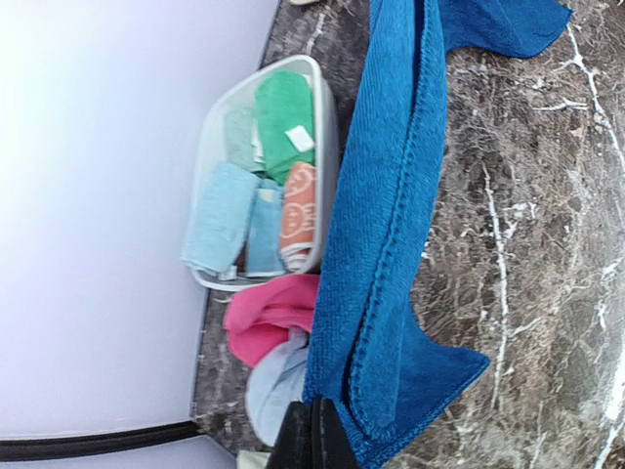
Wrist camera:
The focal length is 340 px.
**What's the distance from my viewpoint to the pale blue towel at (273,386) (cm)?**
Around 42.0 cm

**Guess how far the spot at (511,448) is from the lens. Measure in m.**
Around 0.269 m

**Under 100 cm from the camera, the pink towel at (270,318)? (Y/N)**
Y

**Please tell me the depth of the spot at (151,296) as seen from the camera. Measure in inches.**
Around 22.5 in

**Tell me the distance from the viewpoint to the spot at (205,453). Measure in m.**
Around 0.576 m

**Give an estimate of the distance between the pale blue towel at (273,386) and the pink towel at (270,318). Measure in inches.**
Around 3.7 in

